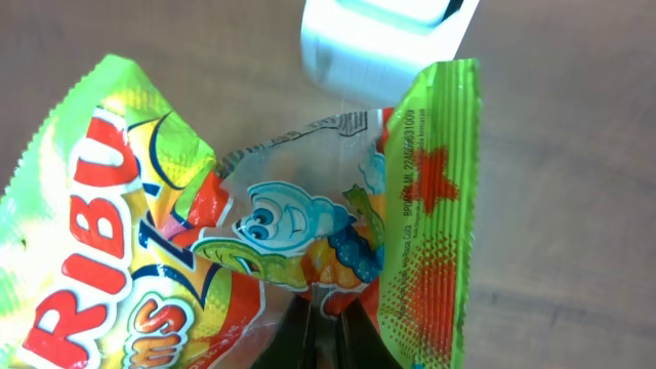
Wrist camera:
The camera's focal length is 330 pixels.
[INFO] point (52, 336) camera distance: 0.092 m
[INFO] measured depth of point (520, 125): 0.232 m
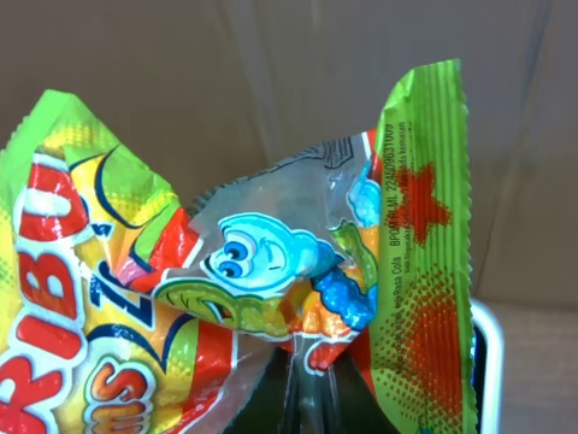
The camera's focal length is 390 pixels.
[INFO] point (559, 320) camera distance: 0.271 m
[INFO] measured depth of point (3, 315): 0.106 m
